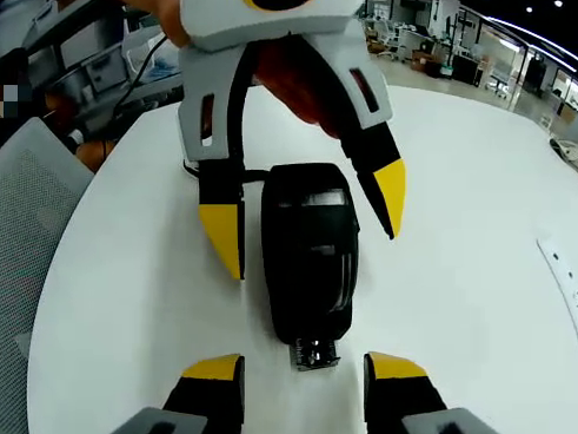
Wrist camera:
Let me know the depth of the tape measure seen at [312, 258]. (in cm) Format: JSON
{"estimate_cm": 10.4}

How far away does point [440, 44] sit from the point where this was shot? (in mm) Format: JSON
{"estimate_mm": 3129}

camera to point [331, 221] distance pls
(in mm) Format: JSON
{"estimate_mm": 105}

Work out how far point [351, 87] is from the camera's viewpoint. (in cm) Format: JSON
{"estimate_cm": 11.2}

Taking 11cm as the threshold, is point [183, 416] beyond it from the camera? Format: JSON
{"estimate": false}

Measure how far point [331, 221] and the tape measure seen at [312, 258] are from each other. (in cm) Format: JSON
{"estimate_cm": 1.8}

